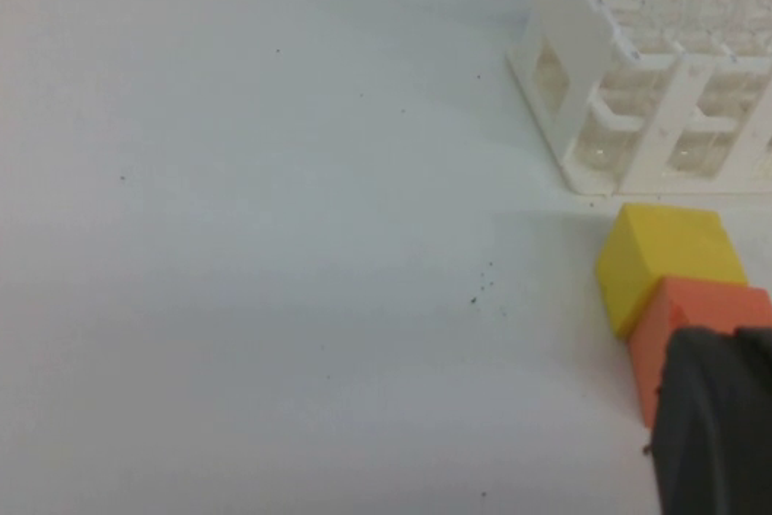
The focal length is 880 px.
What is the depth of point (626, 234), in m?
0.298
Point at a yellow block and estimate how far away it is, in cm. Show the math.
Position in the image: (654, 244)
Opposite edges: (600, 282), (723, 228)
Apparent size = sqrt((723 - 600)^2 + (282 - 228)^2) = 134 px
Real size ≈ 4.4 cm
Depth = focal length * real size / apparent size = 880 * 4.4 / 134 = 28.9 cm
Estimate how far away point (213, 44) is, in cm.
40.5
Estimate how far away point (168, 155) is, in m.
0.338
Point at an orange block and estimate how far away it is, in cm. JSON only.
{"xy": [683, 302], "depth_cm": 26.7}
